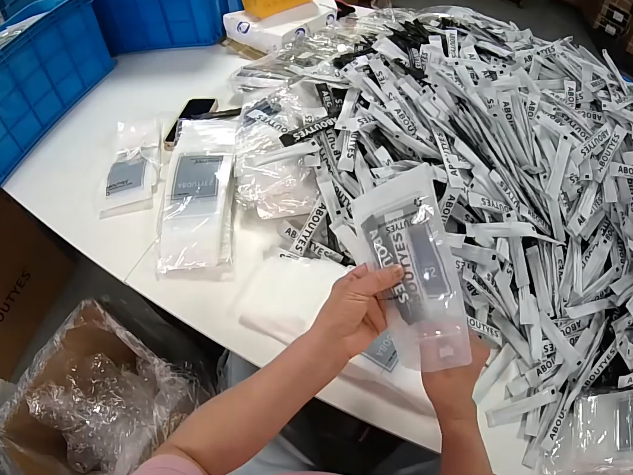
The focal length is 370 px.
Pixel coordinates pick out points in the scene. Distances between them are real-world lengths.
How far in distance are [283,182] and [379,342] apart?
0.29 meters

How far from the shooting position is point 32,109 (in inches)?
29.87

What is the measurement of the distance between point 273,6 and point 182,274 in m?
0.79

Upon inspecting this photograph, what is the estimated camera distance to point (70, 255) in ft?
4.05

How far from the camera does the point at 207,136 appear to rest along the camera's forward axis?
0.68 metres

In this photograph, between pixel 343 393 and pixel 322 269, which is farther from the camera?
pixel 322 269

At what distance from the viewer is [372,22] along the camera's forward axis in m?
0.89

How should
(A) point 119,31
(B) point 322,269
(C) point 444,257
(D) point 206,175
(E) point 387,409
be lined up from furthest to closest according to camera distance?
1. (A) point 119,31
2. (D) point 206,175
3. (B) point 322,269
4. (E) point 387,409
5. (C) point 444,257

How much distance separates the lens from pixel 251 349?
0.49 m

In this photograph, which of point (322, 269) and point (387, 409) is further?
point (322, 269)

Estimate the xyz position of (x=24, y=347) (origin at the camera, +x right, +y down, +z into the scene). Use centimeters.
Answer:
(-124.9, 45.8, 114.1)

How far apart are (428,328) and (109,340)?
81.9 centimetres

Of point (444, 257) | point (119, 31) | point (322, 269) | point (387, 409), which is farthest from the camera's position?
point (119, 31)

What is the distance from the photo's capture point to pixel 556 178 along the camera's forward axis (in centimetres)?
50.6

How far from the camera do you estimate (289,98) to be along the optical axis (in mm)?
624

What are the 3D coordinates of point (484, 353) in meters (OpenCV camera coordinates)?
(0.172, 0.115, 0.330)

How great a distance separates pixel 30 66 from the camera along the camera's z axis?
0.69 m

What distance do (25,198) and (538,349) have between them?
3.816ft

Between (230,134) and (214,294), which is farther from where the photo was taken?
(230,134)

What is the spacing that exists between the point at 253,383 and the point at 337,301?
115 millimetres

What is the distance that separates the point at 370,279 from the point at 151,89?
835 mm

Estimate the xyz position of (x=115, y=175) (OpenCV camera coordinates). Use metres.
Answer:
(-0.414, -0.134, 0.669)

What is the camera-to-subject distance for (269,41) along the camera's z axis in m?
0.90
